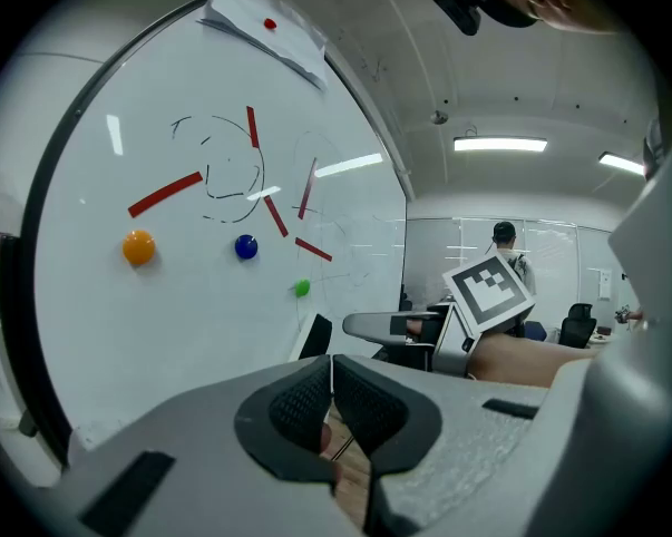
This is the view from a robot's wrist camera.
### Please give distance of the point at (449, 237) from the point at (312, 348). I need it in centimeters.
316.6cm

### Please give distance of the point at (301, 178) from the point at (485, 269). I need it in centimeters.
28.1cm

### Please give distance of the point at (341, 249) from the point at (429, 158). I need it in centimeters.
316.9cm

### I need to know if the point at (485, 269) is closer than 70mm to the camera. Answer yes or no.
no

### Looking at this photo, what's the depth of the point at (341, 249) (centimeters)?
38.1cm

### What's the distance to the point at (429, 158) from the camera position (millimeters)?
2409mm

